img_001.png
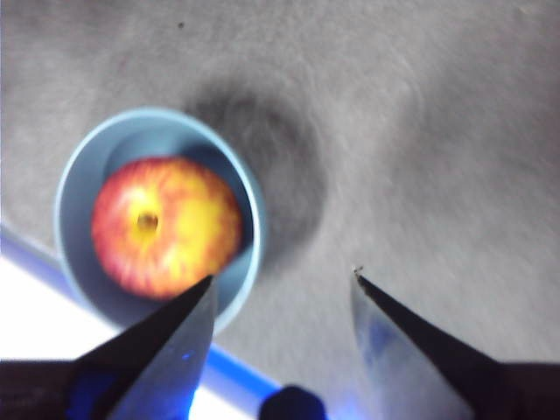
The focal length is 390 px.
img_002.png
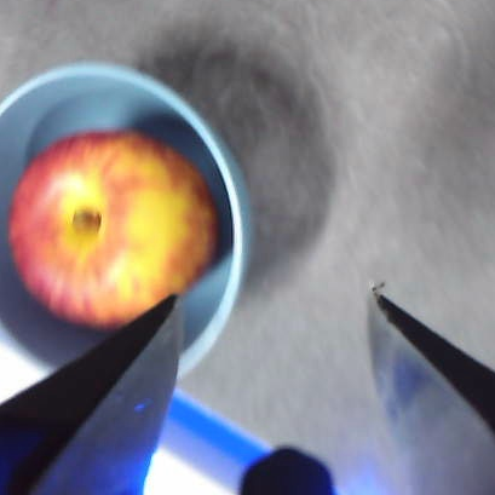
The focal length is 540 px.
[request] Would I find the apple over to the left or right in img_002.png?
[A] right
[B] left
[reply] B
